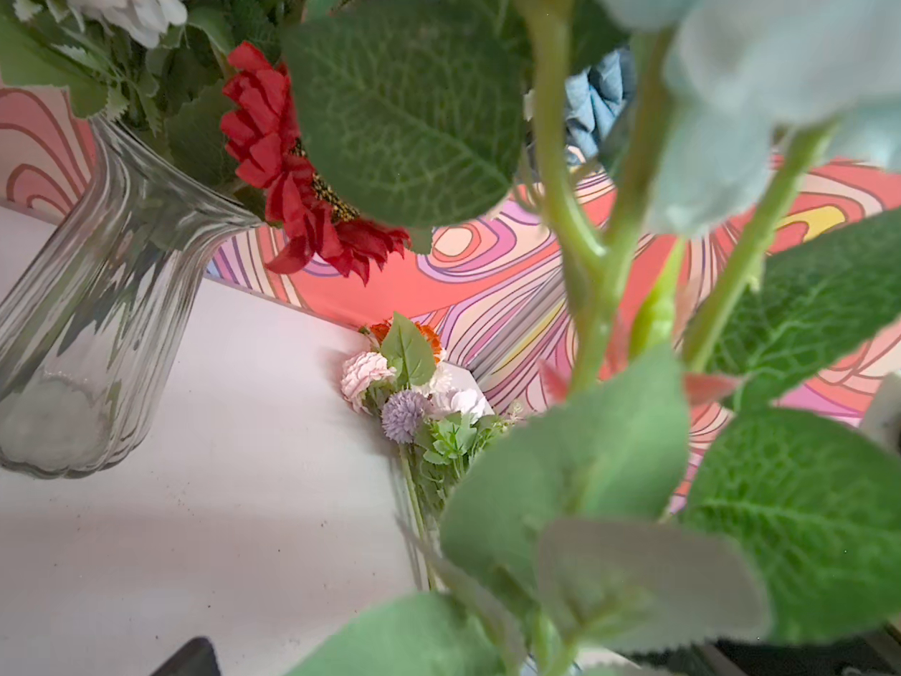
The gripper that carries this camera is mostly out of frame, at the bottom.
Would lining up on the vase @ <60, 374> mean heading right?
No.

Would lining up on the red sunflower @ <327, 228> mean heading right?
No.

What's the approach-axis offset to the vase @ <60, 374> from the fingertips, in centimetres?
18 centimetres.

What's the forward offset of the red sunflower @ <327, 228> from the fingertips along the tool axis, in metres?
0.12 metres.

